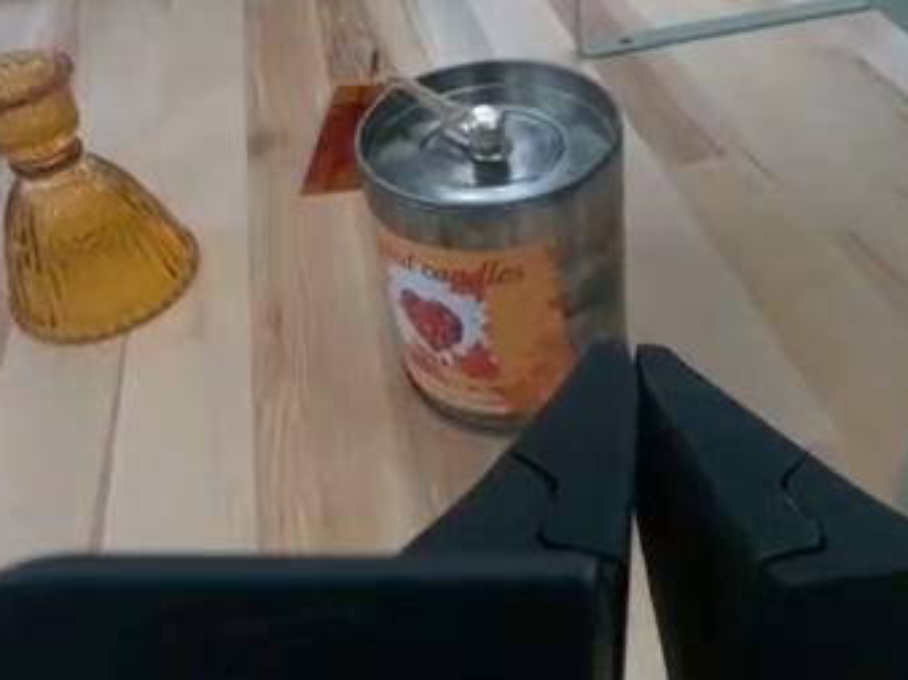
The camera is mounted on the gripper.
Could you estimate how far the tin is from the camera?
235mm.

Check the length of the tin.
109mm.

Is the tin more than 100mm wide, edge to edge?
Nope.

